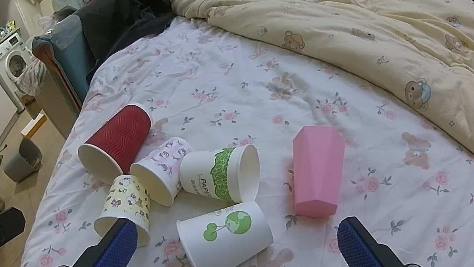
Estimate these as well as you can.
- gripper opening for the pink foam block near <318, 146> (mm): 56
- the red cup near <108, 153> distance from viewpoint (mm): 300
